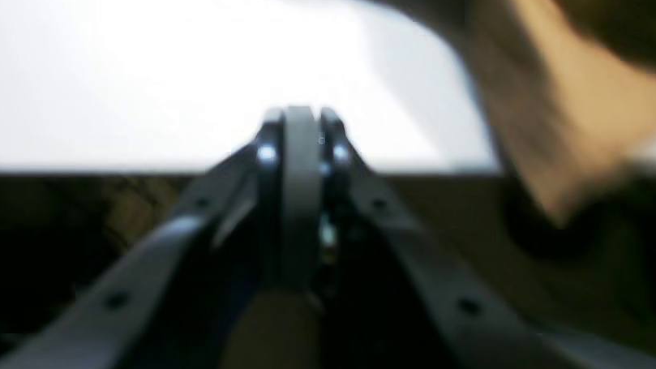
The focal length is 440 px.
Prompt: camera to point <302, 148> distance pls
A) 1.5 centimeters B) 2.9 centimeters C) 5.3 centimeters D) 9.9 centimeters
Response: D

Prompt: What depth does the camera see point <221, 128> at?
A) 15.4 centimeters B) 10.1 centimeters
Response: A

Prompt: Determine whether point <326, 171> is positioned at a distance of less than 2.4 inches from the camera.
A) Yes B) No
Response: B

